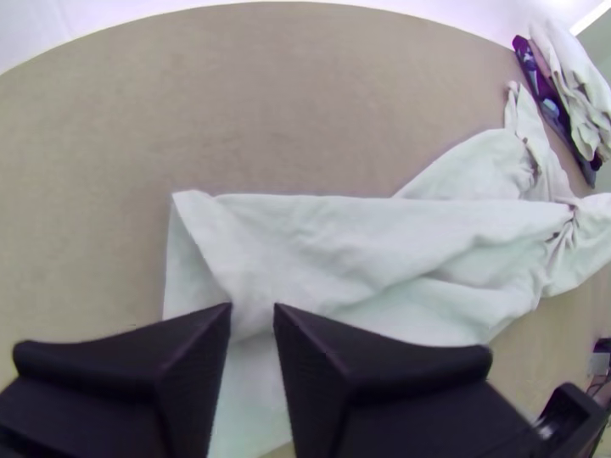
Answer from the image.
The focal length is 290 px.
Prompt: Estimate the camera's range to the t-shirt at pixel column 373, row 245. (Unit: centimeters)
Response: roughly 15.9 cm

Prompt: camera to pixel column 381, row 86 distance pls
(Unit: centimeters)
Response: roughly 22.6 cm

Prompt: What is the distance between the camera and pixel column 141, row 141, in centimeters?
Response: roughly 15.4 cm

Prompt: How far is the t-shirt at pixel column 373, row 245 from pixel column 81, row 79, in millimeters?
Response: roughly 232 mm

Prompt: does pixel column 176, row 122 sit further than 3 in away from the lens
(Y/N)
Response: Y

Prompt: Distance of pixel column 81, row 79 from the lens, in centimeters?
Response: roughly 14.7 cm

